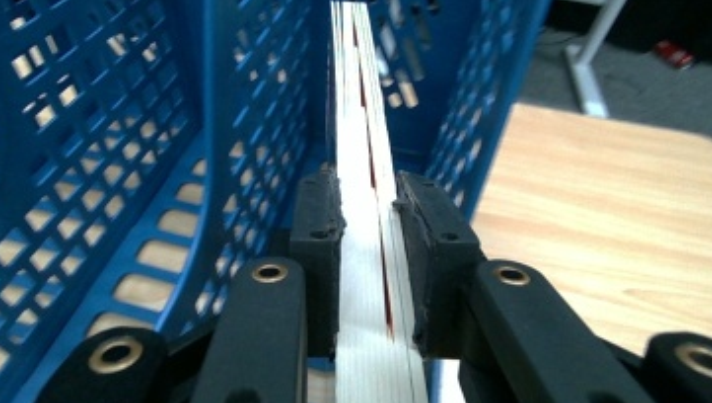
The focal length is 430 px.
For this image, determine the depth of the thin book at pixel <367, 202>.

around 11.6 cm

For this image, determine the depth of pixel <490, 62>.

around 14.8 cm

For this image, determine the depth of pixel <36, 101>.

around 15.8 cm

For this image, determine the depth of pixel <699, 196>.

around 31.6 cm

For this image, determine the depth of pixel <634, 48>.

around 172.7 cm

